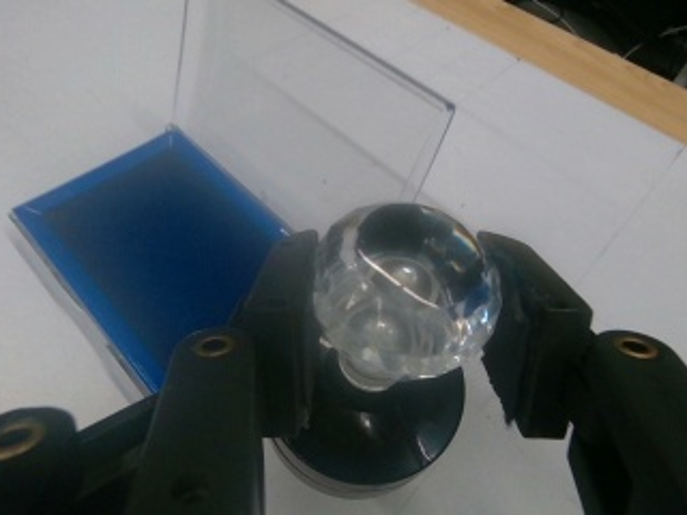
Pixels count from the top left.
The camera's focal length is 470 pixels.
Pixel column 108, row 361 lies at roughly 189 millimetres from the camera.
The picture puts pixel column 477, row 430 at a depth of 179 millimetres.
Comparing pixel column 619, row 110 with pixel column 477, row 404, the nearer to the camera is pixel column 477, row 404.
